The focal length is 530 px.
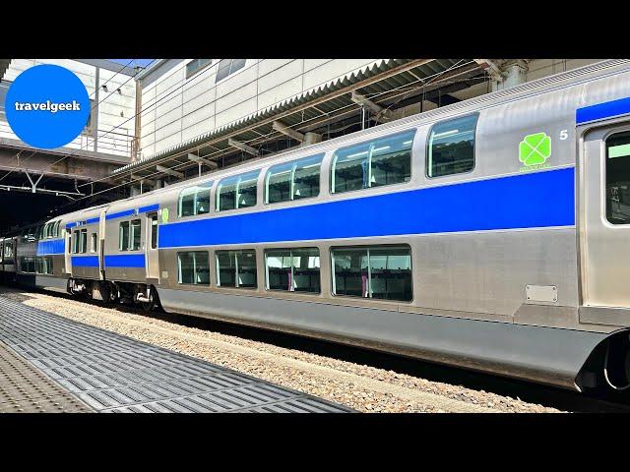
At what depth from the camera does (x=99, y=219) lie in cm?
1526

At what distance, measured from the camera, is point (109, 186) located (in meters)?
27.2

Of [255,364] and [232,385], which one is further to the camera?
[255,364]

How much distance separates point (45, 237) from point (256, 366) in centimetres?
1669

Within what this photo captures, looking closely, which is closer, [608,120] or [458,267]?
[608,120]

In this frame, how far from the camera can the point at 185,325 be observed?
1139 centimetres

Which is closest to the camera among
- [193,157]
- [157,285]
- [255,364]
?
[255,364]

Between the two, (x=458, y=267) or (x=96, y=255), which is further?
(x=96, y=255)

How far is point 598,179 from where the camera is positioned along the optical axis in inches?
179

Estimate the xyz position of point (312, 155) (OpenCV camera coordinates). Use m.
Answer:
(-0.04, -1.22, 7.99)

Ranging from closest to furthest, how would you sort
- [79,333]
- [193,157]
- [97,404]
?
[97,404], [79,333], [193,157]

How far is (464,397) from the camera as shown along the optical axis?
211 inches

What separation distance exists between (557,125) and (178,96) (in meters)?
17.1

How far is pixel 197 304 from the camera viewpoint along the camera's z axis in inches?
420

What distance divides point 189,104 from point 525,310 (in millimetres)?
16727

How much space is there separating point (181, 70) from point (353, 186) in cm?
1417

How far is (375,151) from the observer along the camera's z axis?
6883 mm

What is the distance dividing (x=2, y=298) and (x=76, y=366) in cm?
1216

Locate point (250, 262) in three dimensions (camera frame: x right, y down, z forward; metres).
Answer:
(-1.11, 0.45, 9.04)

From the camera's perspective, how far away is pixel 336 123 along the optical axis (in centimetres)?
1456

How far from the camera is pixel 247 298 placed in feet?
29.9

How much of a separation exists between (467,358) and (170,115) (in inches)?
694

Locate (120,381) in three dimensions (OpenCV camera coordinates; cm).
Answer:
(-198, 148, 535)
